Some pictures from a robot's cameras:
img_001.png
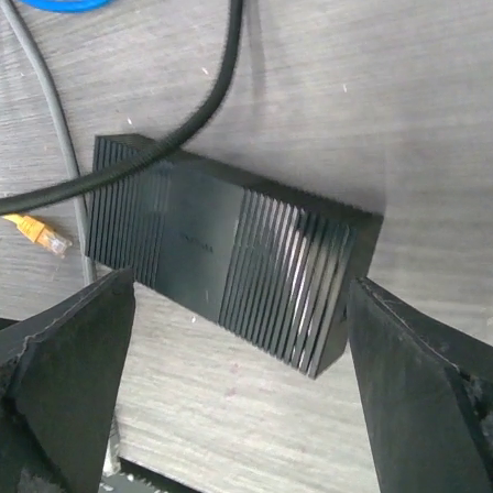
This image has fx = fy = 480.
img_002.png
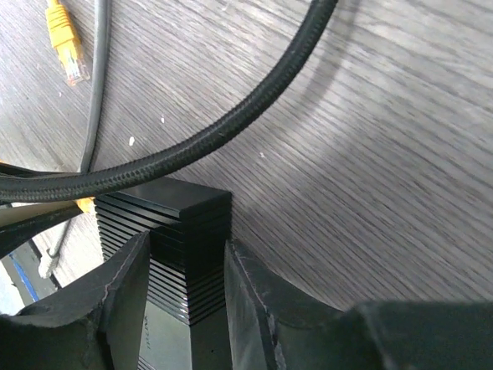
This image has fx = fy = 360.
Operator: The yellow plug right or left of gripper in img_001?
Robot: left
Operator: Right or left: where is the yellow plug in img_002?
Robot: left
